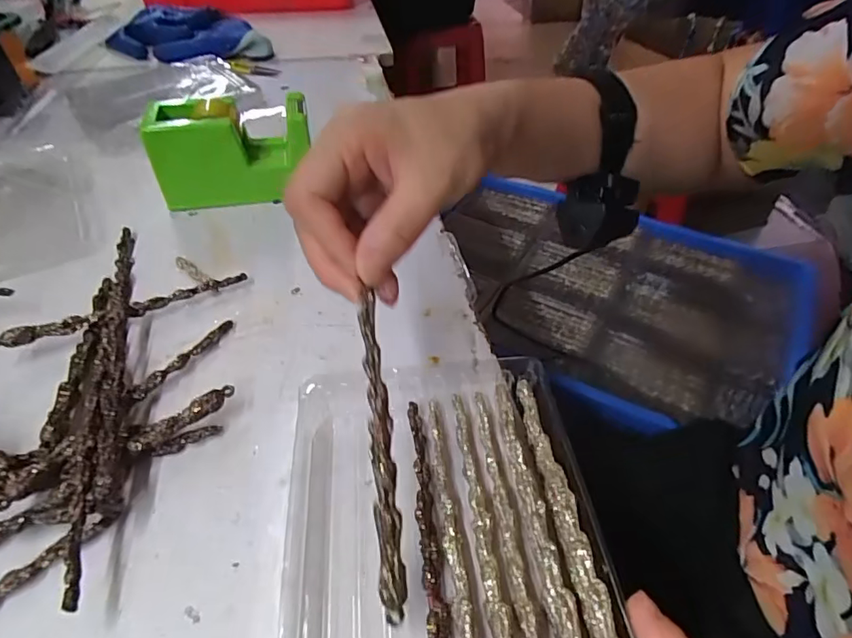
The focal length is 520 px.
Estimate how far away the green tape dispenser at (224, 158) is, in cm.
44.6
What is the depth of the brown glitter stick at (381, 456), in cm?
22.8
